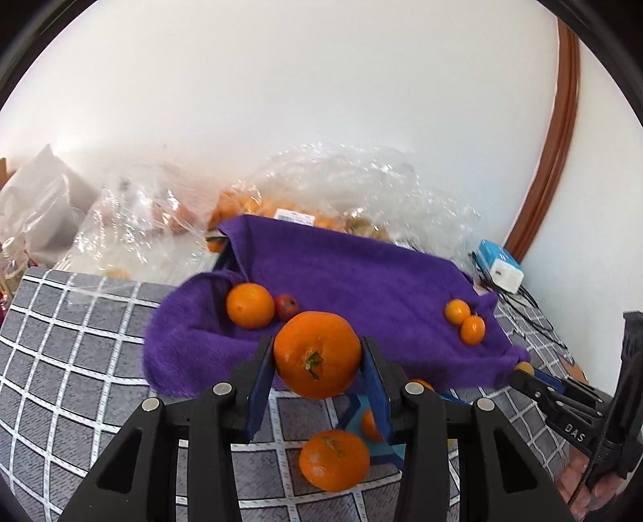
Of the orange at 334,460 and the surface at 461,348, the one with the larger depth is the surface at 461,348.
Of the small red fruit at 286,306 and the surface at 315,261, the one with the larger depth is the surface at 315,261.
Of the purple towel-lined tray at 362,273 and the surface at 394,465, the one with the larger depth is the purple towel-lined tray at 362,273.
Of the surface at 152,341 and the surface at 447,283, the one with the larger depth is the surface at 447,283.
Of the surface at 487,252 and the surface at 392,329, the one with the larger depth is the surface at 487,252.
